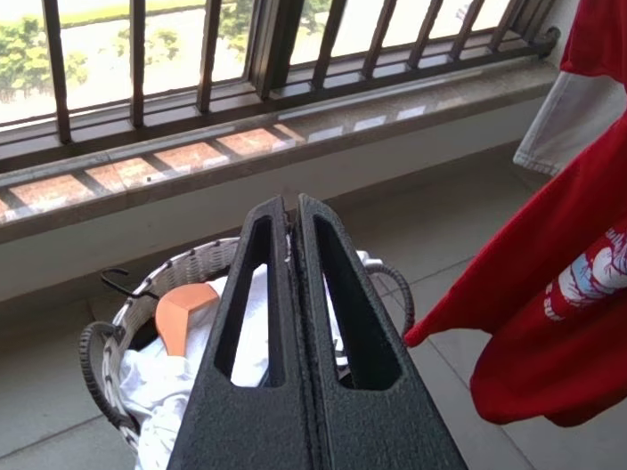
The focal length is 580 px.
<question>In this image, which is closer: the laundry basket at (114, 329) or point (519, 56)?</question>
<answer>The laundry basket at (114, 329), I think.</answer>
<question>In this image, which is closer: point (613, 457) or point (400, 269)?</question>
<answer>Point (613, 457), I think.</answer>
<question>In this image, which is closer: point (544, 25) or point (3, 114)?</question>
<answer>Point (3, 114), I think.</answer>
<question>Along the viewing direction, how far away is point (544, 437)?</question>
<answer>About 1143 mm.</answer>
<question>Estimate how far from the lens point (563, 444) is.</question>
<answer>1145 mm or so.</answer>
